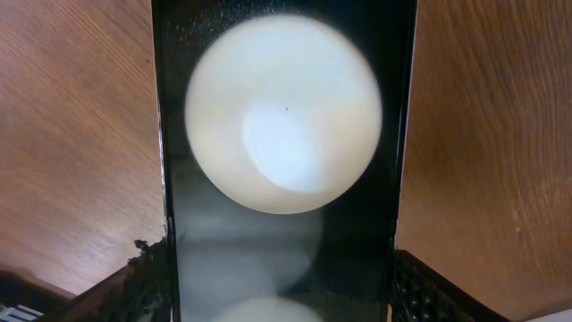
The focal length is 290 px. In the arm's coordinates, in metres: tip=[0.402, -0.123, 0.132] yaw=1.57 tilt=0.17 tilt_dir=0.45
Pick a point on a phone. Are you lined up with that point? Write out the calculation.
Phone: pixel (302, 264)
Going straight down, the gripper lands at: (283, 264)
Offset right in the picture: about 0.005 m
Offset up in the picture: about 0.005 m
Picture right, in the arm's axes = (cos(yaw), sin(yaw)) = (cos(1.57), sin(1.57)) = (0.001, 1.000)
Picture up, in the arm's axes = (-sin(yaw), cos(yaw)) = (-1.000, 0.001)
Move = offset right * picture right + offset up * picture up = 0.005 * (0.001, 1.000) + 0.005 * (-1.000, 0.001) = (-0.005, 0.005) m
New position = tip + move = (0.402, -0.123) + (-0.005, 0.005) = (0.397, -0.118) m
Length of the move = sqrt((-0.005)^2 + 0.005^2) = 0.007 m
Lined up (within 0.02 m)? 0.007 < 0.02, so yes
